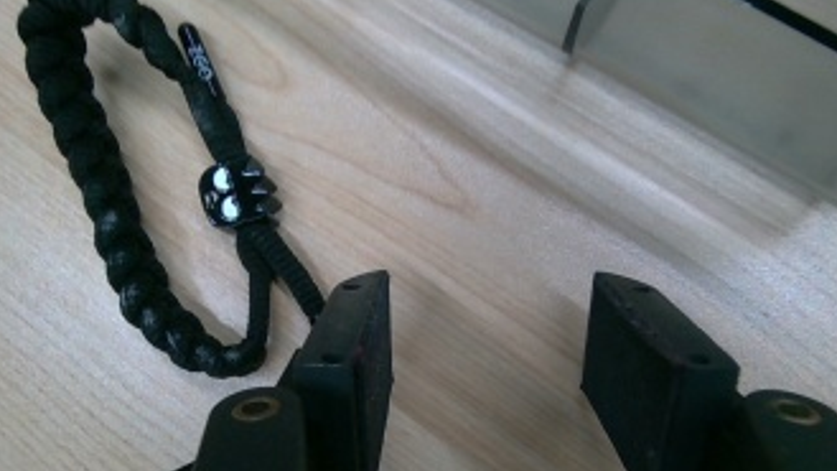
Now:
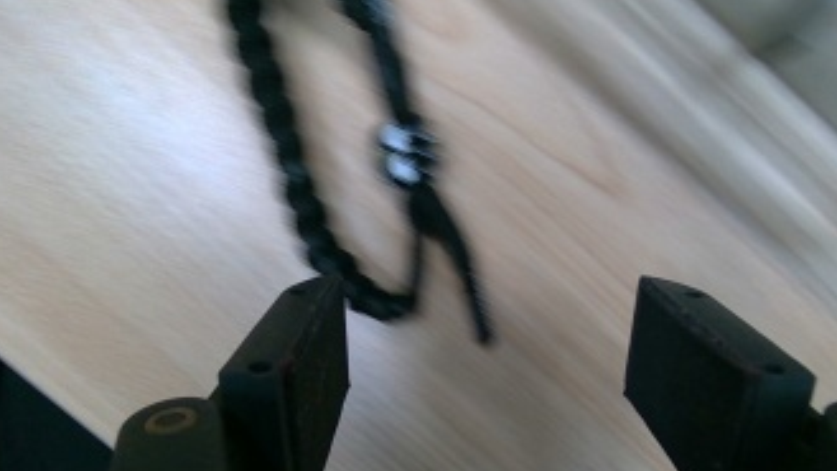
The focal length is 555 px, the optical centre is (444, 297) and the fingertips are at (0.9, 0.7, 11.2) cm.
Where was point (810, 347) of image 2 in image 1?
[717, 335]
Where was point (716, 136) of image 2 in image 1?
[556, 140]
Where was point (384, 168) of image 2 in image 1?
[217, 215]
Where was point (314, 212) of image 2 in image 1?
[143, 269]
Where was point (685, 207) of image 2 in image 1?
[541, 214]
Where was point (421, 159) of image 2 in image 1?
[245, 194]
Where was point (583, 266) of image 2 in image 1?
[445, 291]
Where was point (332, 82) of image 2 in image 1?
[169, 145]
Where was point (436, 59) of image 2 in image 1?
[264, 108]
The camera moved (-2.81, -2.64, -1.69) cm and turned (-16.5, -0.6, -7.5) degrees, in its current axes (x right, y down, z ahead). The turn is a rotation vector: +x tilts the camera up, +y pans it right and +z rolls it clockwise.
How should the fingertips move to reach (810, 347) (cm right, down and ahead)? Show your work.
Match in image 1: (717, 335)
Lens distortion: small
Without the rotation = (717, 335) rotated by (16.5, 0.6, 7.5) degrees = (731, 210)
Disparity in y = 210 - 347 = -137 px
Pixels from centre = 210 - 297 = -87 px
Depth = (focal length * move down - pixels from centre * move ahead) / disparity = (555 * (-2.64) - (-87) * (-1.69)) / (-137) = (-1465.2 - 147.03) / (-137) = -1612.23 / (-137) = 11.8 cm
Right of the camera = (x - centre x) * depth / focal length = (810 - 444) * 11.8 / 555 = 7.8 cm
Down from the camera = (y - centre y) * depth / focal length = (347 - 297) * 11.8 / 555 = 1.1 cm
From the fingertips = (right, down, depth) - fingertips = (7.8, 1.1, 11.8) - (0.9, 0.7, 11.2) = (6.9, 0.4, 0.6) cm
Would closing now pinch that exact spot? no
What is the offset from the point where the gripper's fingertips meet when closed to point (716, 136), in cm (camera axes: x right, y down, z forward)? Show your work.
Match in image 1: (556, 140)
Lens distortion: small
Without the rotation = (556, 140) rotated by (16.5, 0.6, 7.5) degrees = (611, -34)
Disparity in y = -34 - 136 = -170 px
Pixels from centre = -34 - 297 = -331 px
Depth = (focal length * move down - pixels from centre * move ahead) / disparity = (555 * (-2.64) - (-331) * (-1.69)) / (-170) = (-1465.2 - 559.39) / (-170) = -2024.59 / (-170) = 11.9 cm
Right of the camera = (x - centre x) * depth / focal length = (716 - 444) * 11.9 / 555 = 5.8 cm
Down from the camera = (y - centre y) * depth / focal length = (136 - 297) * 11.9 / 555 = -3.5 cm
From the fingertips = (right, down, depth) - fingertips = (5.8, -3.5, 11.9) - (0.9, 0.7, 11.2) = (4.9, -4.2, 0.7) cm
Would closing now pinch that exact spot? no
